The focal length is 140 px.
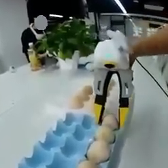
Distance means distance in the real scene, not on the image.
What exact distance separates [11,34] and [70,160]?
3.273m

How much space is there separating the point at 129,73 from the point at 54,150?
0.226 metres

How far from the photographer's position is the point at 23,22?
10.109 feet

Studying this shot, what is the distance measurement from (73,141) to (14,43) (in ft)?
10.569

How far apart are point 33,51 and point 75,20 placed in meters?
0.363

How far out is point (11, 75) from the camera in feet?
3.158

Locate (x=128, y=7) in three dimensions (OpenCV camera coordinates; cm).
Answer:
(183.6, -299.6, 486.2)

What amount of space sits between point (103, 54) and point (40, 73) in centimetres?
72.1

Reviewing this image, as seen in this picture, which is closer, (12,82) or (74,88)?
(74,88)

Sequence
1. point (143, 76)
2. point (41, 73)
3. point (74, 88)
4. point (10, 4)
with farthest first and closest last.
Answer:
point (10, 4) > point (41, 73) > point (143, 76) > point (74, 88)

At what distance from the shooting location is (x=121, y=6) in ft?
15.453

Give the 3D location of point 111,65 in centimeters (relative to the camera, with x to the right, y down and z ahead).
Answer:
(5.6, -3.9, 28.4)

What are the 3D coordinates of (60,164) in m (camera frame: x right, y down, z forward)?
(-0.037, 0.137, 0.217)

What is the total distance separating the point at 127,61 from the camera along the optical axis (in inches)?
11.38

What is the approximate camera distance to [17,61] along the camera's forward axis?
3.014m

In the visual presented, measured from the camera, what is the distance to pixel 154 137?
31.5 centimetres

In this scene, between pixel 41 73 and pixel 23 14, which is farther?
pixel 23 14

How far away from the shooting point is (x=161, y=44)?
13.42 inches

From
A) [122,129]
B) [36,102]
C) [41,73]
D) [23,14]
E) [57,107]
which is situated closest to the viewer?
[122,129]

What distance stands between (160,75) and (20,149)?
0.896 metres

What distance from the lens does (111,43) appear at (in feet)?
0.912

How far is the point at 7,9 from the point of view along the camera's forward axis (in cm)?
266.4

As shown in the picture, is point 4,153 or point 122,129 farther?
point 122,129
